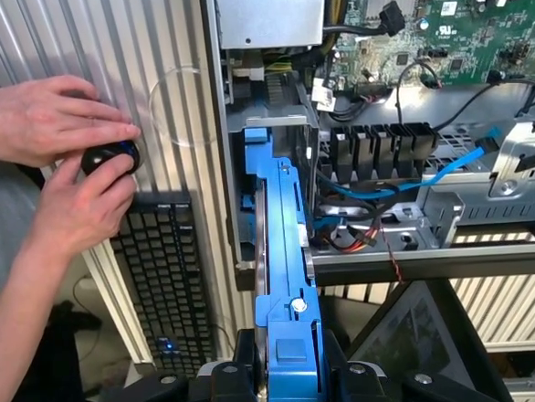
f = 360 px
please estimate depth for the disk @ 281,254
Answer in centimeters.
15.0 centimetres
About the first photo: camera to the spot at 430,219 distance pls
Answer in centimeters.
37.4 centimetres
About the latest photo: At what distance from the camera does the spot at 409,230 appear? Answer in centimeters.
37.2 centimetres
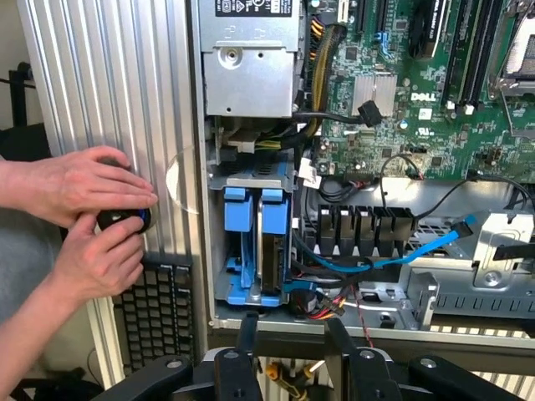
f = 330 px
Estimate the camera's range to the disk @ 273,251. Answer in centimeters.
29.5 centimetres
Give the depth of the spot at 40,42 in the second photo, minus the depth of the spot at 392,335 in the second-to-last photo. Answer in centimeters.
-8.0 centimetres
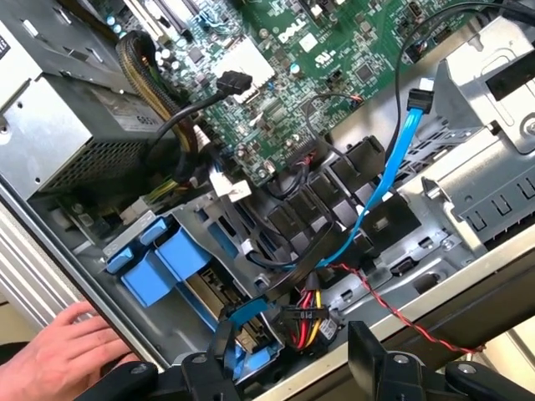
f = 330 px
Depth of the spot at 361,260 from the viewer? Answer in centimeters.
24.0 centimetres
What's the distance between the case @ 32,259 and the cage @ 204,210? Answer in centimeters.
30.2 centimetres
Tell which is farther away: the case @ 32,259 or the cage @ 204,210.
the case
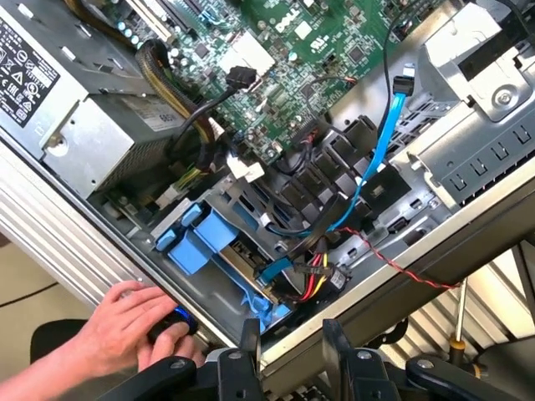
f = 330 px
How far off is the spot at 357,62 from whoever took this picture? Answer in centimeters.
33.0 centimetres
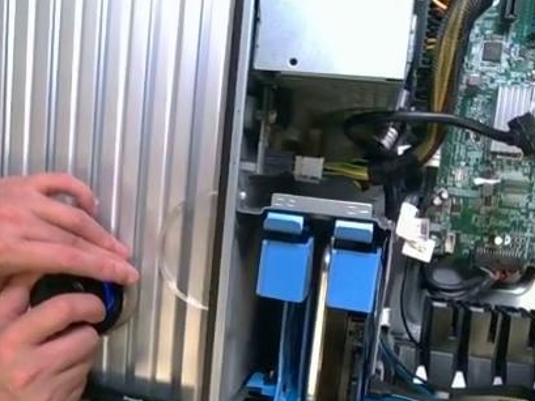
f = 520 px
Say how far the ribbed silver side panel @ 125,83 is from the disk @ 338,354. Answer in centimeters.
29.0 centimetres
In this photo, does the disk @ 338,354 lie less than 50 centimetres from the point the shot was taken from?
yes
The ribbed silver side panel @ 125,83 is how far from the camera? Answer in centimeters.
42.1 centimetres
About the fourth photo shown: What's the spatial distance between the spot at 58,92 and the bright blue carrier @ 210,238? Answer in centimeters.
14.5 centimetres
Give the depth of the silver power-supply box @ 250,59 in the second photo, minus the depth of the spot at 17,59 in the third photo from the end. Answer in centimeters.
4.6 centimetres
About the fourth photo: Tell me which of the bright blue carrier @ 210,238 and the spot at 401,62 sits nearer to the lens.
the bright blue carrier @ 210,238
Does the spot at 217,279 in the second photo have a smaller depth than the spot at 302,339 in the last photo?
no
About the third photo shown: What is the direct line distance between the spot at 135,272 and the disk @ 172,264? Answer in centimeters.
2.6 centimetres
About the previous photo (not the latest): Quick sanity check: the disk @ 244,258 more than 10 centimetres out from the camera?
yes
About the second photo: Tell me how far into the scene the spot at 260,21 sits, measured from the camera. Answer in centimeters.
21.6 centimetres
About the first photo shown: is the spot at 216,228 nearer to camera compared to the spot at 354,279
no
